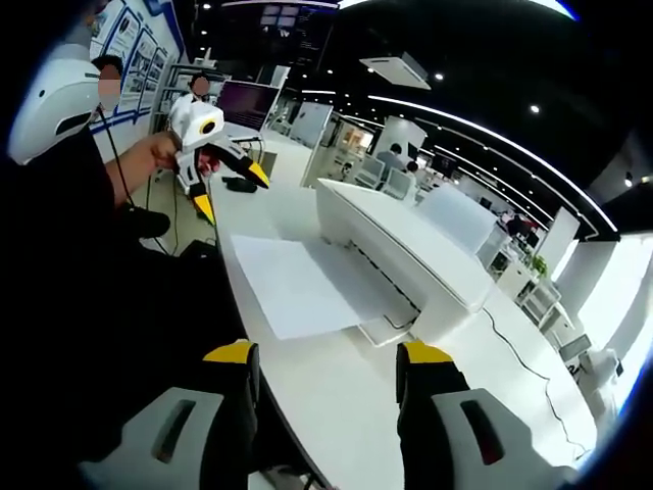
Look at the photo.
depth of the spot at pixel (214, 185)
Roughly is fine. It's roughly 0.59 meters from the lens.
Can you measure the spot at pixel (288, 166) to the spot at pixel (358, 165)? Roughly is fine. Best guess: 2.25 meters.
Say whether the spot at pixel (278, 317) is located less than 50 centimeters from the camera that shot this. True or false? True
